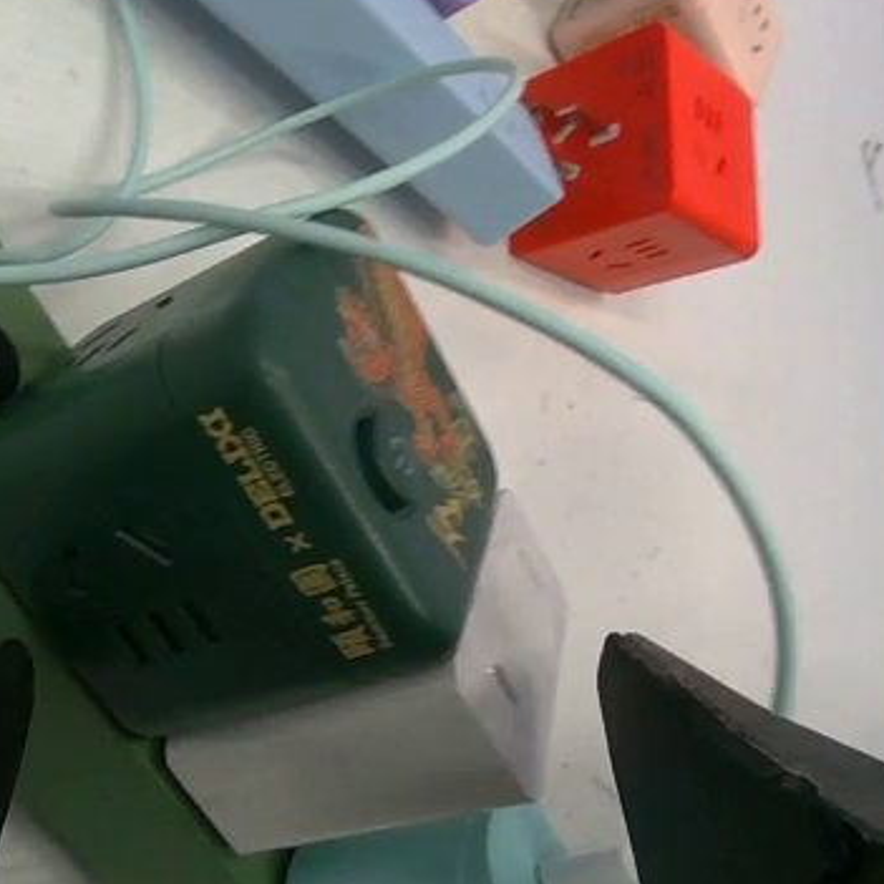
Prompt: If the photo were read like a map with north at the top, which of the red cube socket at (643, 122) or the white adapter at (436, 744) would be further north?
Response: The red cube socket.

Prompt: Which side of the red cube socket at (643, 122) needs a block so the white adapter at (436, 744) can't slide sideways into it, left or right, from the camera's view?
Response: Left.

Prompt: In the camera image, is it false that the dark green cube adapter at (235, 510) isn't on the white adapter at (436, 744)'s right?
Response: No.

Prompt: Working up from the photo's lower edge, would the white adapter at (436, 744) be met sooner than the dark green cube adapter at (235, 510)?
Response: Yes.

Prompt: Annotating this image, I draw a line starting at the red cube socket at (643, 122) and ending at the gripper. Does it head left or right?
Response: Left.

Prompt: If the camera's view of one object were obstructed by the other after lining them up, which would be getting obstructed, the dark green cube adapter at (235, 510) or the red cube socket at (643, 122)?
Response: The red cube socket.

